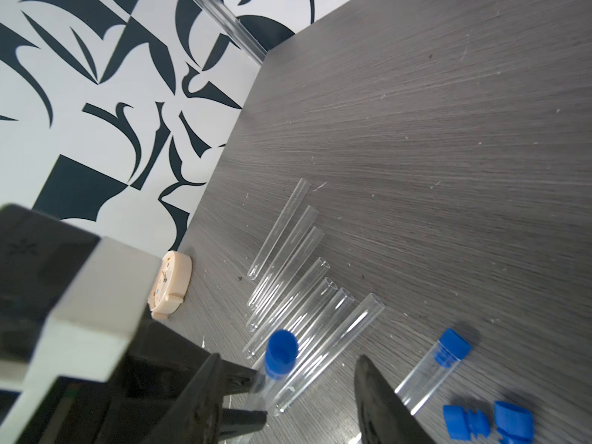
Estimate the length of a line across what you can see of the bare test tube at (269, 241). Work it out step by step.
Real size ≈ 16.0 cm
Opposite edges: (249, 278), (305, 180)
Size in pixels = sqrt((305 - 249)^2 + (278 - 180)^2) = 113 px
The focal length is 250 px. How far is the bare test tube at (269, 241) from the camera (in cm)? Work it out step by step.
Distance from the camera = focal length * real size / size in pixels = 250 * 16.0 / 113 = 35.4 cm
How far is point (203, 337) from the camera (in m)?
0.416
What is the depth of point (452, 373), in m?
0.163
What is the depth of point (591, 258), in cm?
13.7
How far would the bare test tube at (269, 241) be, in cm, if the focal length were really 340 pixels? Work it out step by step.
Distance from the camera = focal length * real size / size in pixels = 340 * 16.0 / 113 = 48.1 cm
